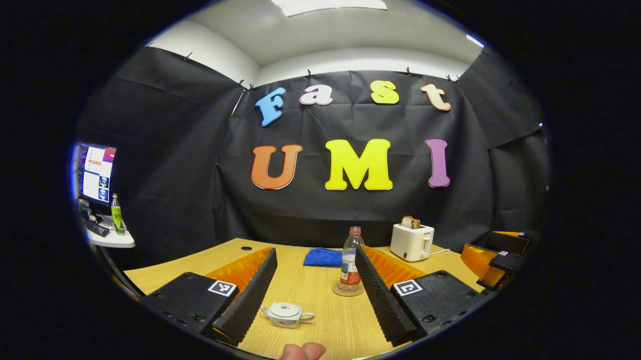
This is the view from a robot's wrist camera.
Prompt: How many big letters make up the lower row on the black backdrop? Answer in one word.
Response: Three

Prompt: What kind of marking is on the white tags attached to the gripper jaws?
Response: Black-and-white square marker patterns

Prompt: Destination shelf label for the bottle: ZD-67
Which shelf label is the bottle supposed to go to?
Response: Shelf ZD-67

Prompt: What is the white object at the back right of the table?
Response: It is a toaster with bread sticking out of the top.

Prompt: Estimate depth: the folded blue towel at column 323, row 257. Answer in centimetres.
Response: 53.5 centimetres.

